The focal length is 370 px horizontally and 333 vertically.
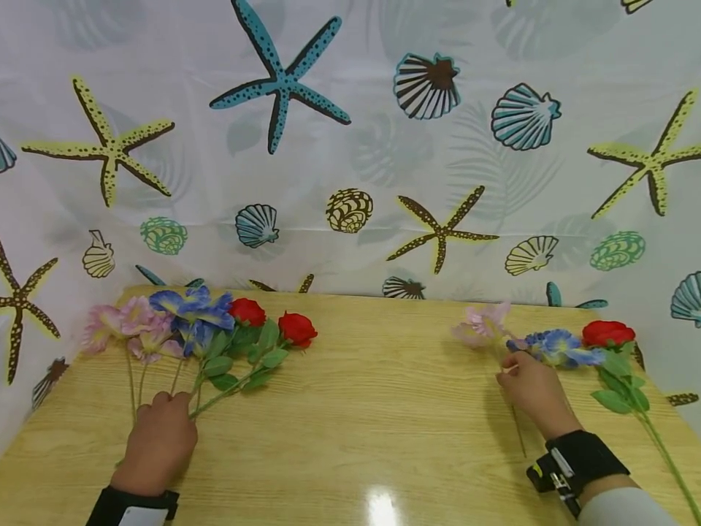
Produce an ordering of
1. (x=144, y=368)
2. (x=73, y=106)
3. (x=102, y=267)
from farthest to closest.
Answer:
(x=102, y=267) > (x=144, y=368) > (x=73, y=106)

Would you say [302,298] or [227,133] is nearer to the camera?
[227,133]

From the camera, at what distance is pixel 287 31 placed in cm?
45.8

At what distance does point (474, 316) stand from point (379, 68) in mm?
425

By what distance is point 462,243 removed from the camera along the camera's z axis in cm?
69.5

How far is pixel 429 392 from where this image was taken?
24.25 inches

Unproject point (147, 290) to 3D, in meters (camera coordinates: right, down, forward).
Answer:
(-0.438, 0.065, 0.757)

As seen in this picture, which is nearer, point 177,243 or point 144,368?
point 144,368

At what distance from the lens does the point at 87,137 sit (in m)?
0.50

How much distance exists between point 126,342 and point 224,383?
203mm

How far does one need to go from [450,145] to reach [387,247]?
227 millimetres

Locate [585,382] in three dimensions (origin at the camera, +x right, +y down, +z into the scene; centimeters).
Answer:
(39.6, 22.4, 65.4)

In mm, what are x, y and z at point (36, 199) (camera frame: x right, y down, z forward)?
(-453, -101, 494)

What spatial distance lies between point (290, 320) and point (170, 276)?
0.31m

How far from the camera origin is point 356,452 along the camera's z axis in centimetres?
51.4

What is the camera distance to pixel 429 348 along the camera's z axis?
68.8cm

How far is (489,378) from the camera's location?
0.65 m

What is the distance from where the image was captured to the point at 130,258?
709 millimetres

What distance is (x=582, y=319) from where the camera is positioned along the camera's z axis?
78.4 centimetres

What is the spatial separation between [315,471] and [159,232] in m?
0.51

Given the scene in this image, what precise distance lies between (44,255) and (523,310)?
0.89m

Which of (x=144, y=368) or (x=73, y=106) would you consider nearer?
(x=73, y=106)

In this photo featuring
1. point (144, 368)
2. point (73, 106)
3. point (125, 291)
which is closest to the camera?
point (73, 106)
